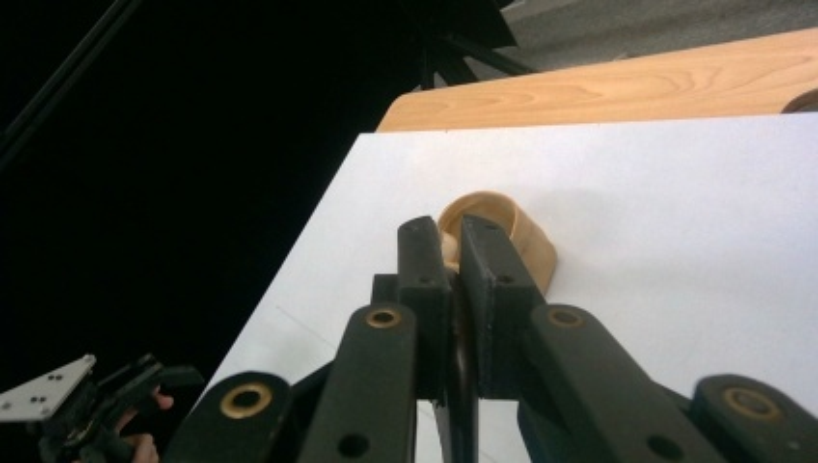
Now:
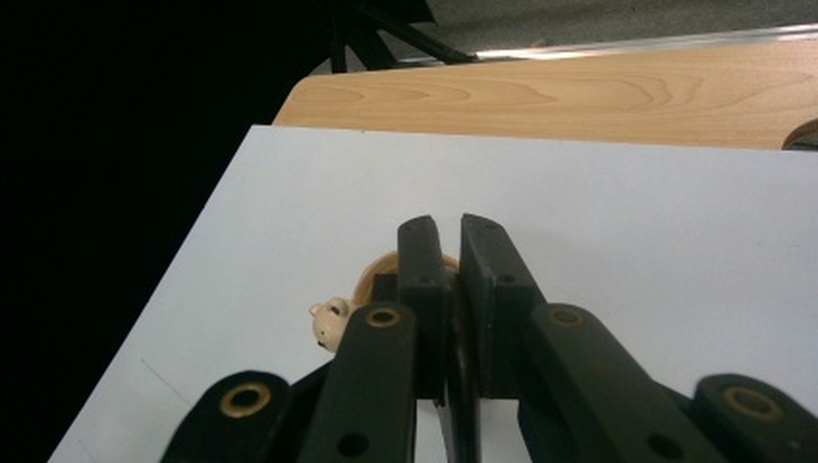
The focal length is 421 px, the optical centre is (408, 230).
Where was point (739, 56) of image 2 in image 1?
[754, 47]
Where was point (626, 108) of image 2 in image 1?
[657, 97]
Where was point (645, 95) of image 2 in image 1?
[673, 85]
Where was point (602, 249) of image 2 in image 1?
[626, 199]
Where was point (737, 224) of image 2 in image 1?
[730, 172]
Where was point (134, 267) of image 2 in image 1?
[256, 262]
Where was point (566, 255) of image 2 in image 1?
[598, 205]
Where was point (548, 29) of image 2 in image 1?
[631, 44]
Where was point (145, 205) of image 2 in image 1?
[267, 211]
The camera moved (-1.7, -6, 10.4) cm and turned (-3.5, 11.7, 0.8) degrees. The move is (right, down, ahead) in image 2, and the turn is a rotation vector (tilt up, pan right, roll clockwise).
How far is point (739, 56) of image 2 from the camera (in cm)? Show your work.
Same point in image 1: (754, 47)
Lens distortion: small
Corrected for the turn = (754, 47) rotated by (3.5, -11.7, -0.8) degrees = (634, 38)
Parallax in x = 634 - 739 = -105 px
Pixels from centre = 634 - 408 = 226 px
Depth = (focal length * move right - pixels from centre * move ahead) / parallax = (421 * (-1.7) - 226 * 10.4) / (-105) = (-715.7 - 2350.4) / (-105) = -3066.1 / (-105) = 29.2 cm
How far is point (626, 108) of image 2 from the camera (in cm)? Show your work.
Same point in image 1: (657, 97)
Lens distortion: small
Corrected for the turn = (657, 97) rotated by (3.5, -11.7, -0.8) degrees = (554, 79)
Parallax in x = 554 - 626 = -72 px
Pixels from centre = 554 - 408 = 146 px
Depth = (focal length * move right - pixels from centre * move ahead) / parallax = (421 * (-1.7) - 146 * 10.4) / (-72) = (-715.7 - 1518.4) / (-72) = -2234.1 / (-72) = 31.0 cm
